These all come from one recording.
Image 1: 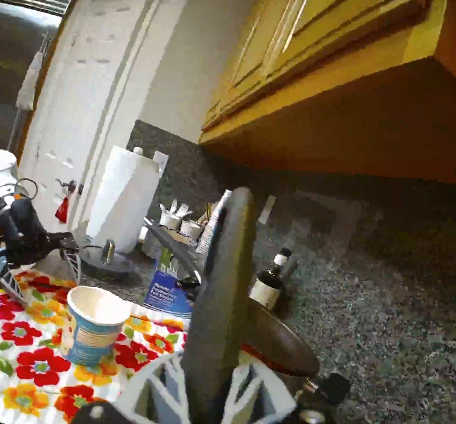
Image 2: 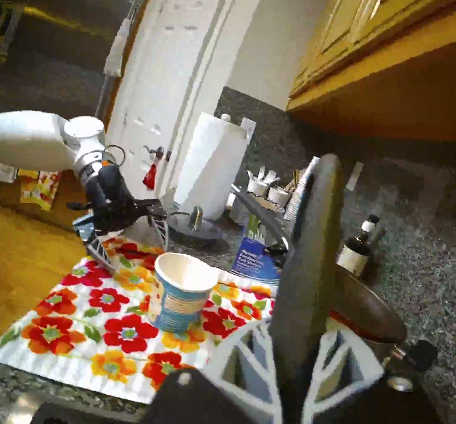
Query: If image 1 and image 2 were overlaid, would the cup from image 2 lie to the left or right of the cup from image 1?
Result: right
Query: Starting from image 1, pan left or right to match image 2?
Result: left
